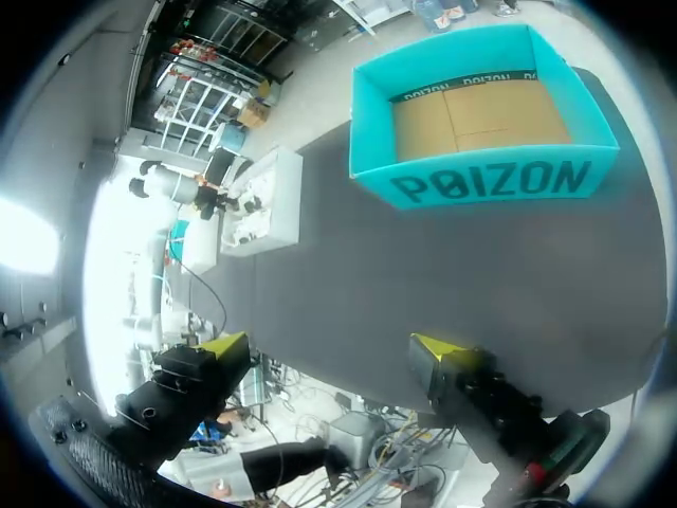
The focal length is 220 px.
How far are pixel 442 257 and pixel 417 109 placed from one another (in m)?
0.337

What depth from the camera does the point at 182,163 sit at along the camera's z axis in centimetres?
380.9

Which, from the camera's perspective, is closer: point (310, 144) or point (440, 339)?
point (440, 339)

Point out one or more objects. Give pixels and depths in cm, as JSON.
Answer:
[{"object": "teal box", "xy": [481, 180], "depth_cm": 24.5}]

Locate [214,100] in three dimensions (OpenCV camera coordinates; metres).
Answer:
(-2.144, -2.830, 2.933)

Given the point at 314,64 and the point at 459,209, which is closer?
the point at 459,209

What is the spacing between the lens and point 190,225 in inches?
46.67

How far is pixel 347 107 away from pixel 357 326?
1901 mm

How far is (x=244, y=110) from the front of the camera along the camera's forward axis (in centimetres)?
253.6

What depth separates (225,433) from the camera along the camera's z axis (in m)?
1.856

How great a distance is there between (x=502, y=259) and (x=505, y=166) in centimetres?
15.8

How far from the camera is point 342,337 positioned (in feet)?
1.596

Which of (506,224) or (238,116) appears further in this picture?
(238,116)

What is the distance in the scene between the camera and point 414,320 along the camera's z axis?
14.96 inches

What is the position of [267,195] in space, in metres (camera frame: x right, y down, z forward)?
(-0.211, -0.195, 0.690)

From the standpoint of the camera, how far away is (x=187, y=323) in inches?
138.92

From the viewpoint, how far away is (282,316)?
2.114 ft

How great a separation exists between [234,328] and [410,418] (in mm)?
992
